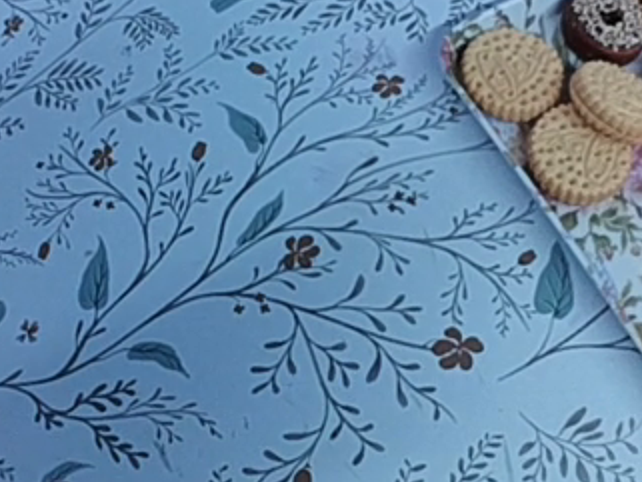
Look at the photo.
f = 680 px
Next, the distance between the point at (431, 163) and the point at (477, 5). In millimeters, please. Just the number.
96
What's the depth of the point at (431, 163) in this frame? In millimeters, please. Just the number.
295
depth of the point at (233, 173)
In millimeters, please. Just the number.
301
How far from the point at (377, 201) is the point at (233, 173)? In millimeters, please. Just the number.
65
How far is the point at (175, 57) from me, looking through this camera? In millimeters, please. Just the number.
327
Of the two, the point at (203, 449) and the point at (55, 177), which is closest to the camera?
point at (203, 449)
